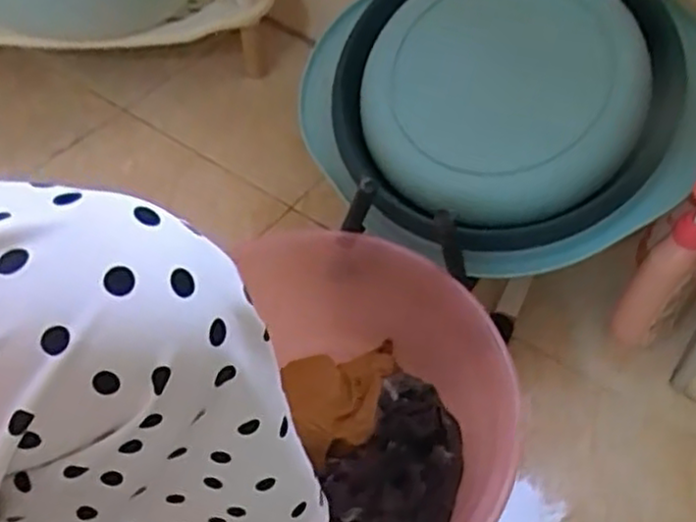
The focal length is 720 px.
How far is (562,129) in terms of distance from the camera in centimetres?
64.3

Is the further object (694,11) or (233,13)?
(233,13)

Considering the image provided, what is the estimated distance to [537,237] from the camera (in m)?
0.650

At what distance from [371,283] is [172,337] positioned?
17.59 inches

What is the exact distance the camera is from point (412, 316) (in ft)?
2.359

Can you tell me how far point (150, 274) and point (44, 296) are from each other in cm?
4.0

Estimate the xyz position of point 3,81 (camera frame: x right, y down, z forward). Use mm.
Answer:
(-463, -239, 1058)

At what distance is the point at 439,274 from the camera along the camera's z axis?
0.670m

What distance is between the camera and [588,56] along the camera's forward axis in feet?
2.076

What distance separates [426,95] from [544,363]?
0.310 m

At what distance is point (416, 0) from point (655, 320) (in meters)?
0.418

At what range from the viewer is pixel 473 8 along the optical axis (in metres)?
0.713

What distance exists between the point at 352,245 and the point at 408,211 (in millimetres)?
76

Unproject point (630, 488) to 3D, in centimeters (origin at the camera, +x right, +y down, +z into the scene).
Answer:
(27.5, 22.1, 66.9)

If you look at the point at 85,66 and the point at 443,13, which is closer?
the point at 443,13

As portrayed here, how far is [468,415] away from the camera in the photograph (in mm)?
700

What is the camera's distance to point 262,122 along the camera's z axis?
104.1cm

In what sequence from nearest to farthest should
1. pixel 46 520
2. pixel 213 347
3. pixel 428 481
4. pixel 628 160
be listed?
pixel 213 347
pixel 46 520
pixel 428 481
pixel 628 160

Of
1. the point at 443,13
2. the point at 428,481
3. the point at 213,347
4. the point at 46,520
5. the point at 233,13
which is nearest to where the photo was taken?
the point at 213,347

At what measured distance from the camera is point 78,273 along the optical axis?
29.6 centimetres

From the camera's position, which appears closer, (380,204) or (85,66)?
(380,204)

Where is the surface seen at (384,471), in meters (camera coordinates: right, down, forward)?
(0.031, 0.179, 0.605)

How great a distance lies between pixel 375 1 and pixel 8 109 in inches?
21.79
